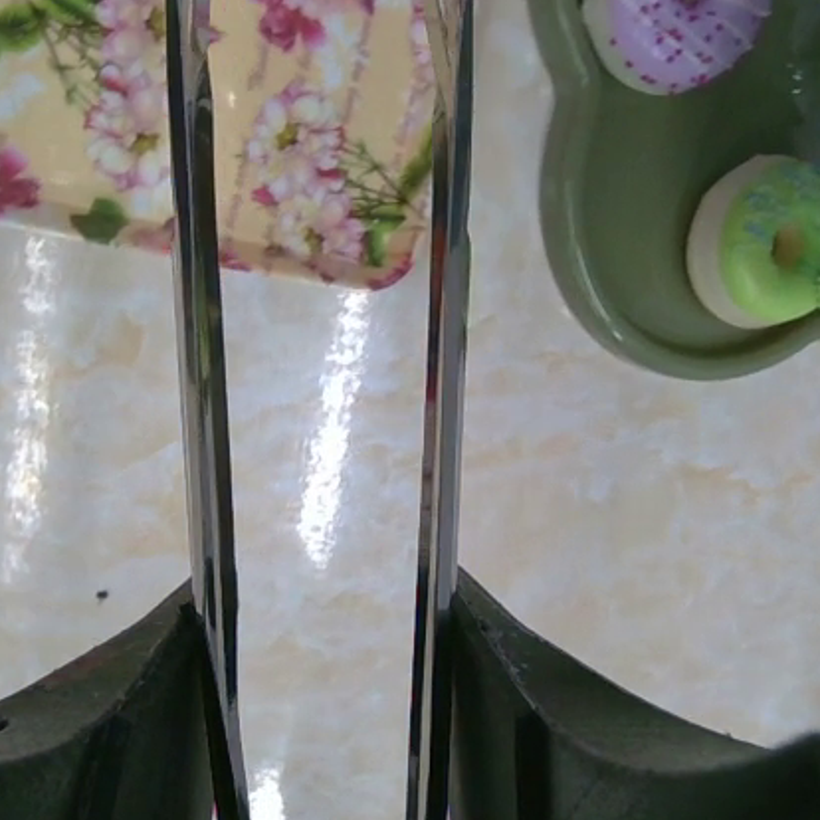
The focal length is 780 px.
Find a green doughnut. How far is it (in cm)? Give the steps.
Location: (759, 226)
Edges: (756, 157), (761, 325)
Span in the image = √((761 - 756)² + (325 - 157)²) = 168 px
Physical span ≈ 6.8 cm
Depth = focal length × physical span / span in the image = 780 × 6.8 / 168 = 31.6 cm
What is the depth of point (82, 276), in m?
0.286
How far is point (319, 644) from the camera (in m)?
0.356
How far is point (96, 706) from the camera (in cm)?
7.9
